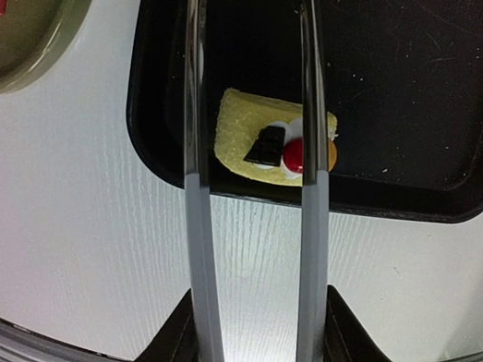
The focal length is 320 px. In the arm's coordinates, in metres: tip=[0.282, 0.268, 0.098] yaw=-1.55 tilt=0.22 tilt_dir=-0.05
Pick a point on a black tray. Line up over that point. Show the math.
Black tray: pixel (418, 57)
Where the gripper would land: (259, 203)
Offset right in the picture ≈ 0.099 m
Offset up in the picture ≈ 0.078 m
Picture right, in the arm's axes = (cos(yaw), sin(yaw)) = (cos(-1.55), sin(-1.55)) = (0.021, -1.000)
Picture up, in the arm's axes = (-sin(yaw), cos(yaw)) = (1.000, 0.021)
Move = offset right × picture right + offset up × picture up = 0.099 × (0.021, -1.000) + 0.078 × (1.000, 0.021) = (0.080, -0.097) m
Goal = tip + move = (0.282, 0.268) + (0.080, -0.097) = (0.362, 0.171) m
Length of the move = √(0.080² + (-0.097)²) = 0.126 m
Lined up before the move (within 0.02 m)? 0.126 ≥ 0.02, so no
